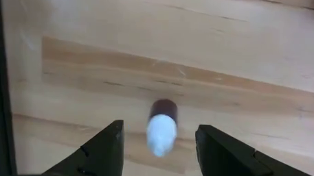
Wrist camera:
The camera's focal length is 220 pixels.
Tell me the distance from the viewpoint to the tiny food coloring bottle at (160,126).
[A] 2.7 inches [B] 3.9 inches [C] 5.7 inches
C
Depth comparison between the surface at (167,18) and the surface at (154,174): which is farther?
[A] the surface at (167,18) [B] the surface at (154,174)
B
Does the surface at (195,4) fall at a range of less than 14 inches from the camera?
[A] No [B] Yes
B
